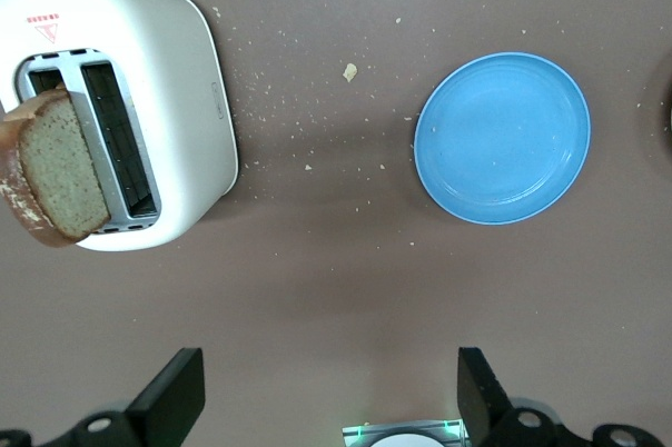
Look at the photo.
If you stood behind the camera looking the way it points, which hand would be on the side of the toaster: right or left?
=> Left.
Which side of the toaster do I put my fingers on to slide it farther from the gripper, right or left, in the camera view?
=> Right.
